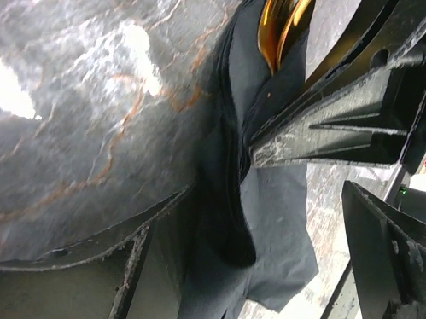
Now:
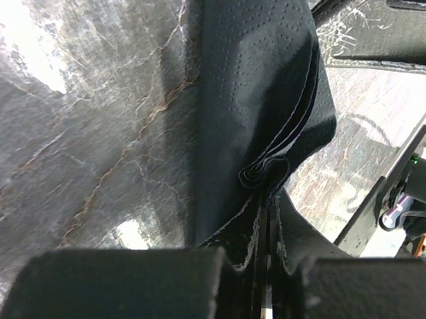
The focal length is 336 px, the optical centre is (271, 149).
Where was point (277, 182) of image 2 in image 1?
moved
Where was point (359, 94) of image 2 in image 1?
hidden
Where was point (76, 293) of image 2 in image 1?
on the gripper
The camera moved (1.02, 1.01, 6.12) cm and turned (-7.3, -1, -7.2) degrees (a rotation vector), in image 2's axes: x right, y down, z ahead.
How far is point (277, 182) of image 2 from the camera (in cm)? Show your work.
Same point in image 1: it moved, so can't triangulate
Depth ≈ 13.3 cm
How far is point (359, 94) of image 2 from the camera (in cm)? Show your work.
Same point in image 1: hidden, so can't triangulate
Depth ≈ 25.5 cm
